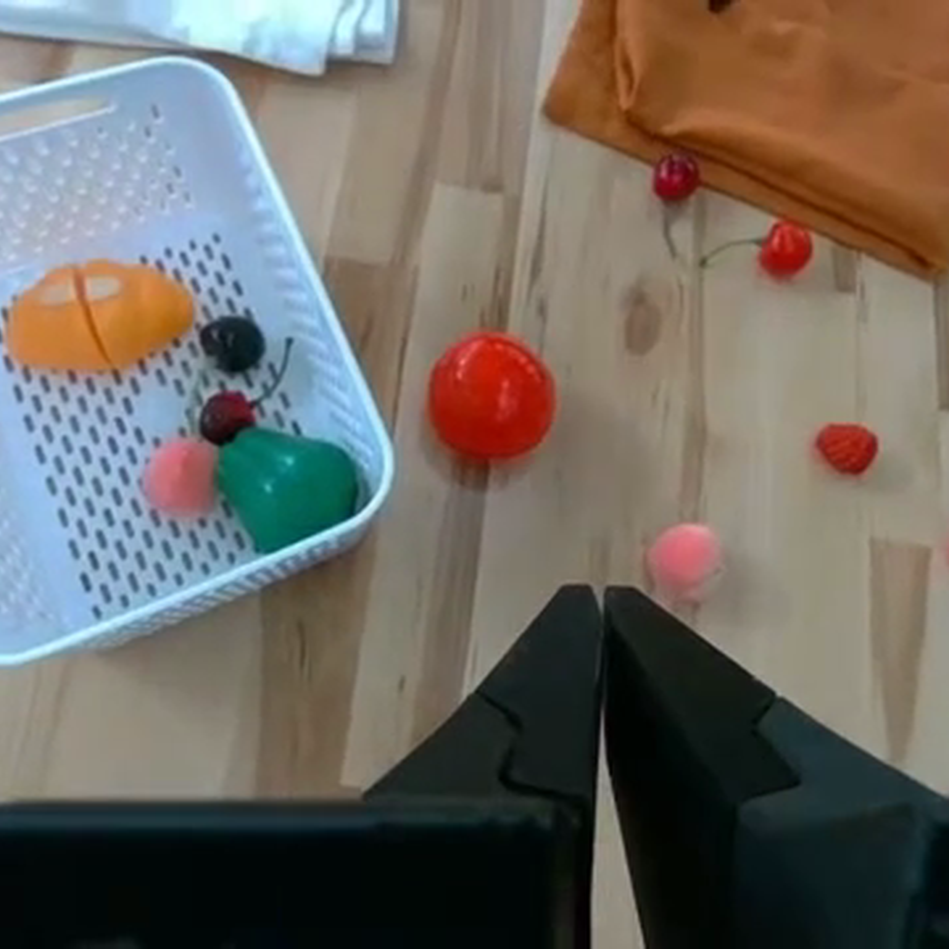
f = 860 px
Query: Reading this photo left to right like a line of text, which comes first, the red ball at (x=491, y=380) or the green pear?
Result: the green pear
Query: If the photo were cut vertically halfway between the red ball and the green pear, would the red ball be on the right or left piece?
Result: right
